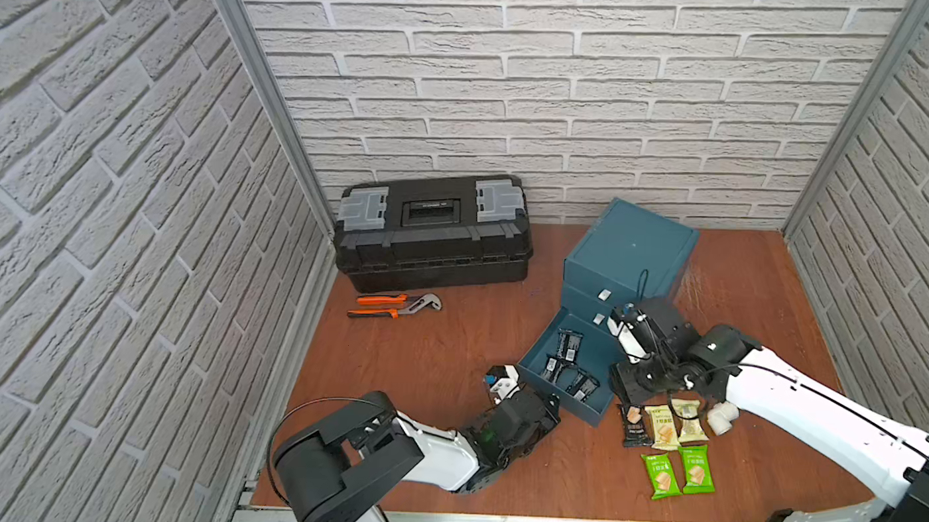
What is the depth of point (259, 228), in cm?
96.0
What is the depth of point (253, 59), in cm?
90.2
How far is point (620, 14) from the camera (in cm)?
86.6
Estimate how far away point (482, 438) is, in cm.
71.9
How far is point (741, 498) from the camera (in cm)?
83.3
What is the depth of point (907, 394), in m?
0.87
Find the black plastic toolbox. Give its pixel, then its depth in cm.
(422, 233), 98.7 cm
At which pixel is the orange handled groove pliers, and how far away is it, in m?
(402, 303), 1.075 m
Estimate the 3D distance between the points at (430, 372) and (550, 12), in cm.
72.3
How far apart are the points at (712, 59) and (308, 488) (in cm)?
96.3
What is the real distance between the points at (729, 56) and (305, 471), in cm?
97.3
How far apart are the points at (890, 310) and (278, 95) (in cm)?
127.0
